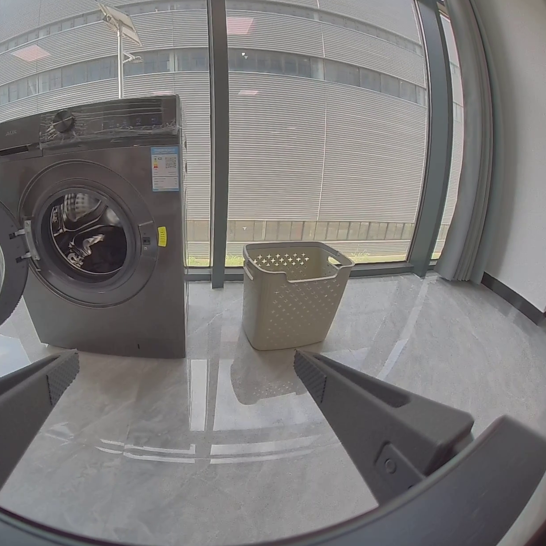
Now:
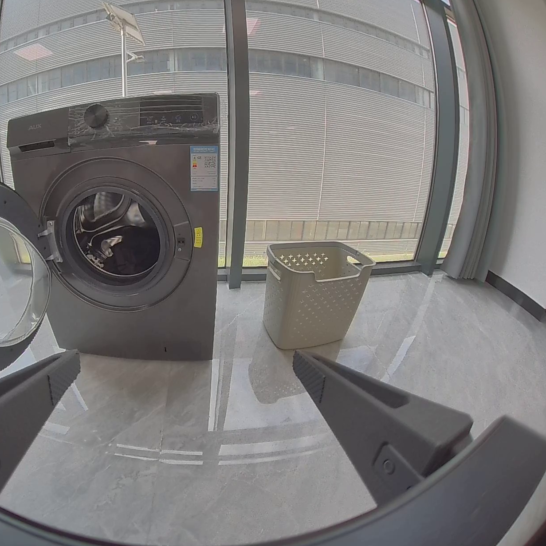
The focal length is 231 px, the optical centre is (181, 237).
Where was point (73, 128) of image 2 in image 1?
[44, 133]
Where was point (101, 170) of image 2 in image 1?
[70, 172]
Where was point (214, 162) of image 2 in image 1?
[175, 162]
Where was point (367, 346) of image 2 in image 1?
[349, 349]
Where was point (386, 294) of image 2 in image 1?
[374, 296]
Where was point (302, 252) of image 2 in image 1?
[281, 252]
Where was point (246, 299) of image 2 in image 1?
[228, 299]
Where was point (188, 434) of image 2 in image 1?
[154, 429]
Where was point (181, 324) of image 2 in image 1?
[152, 321]
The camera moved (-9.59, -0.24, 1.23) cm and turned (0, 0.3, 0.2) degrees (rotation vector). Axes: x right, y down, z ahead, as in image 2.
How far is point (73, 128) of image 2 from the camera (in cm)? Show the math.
In image 1: (44, 133)
Lens distortion: too large to triangulate
Depth by eye ≈ 50.6 cm
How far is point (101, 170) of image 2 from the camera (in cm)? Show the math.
In image 1: (70, 172)
Lens distortion: too large to triangulate
Depth by eye ≈ 54.9 cm
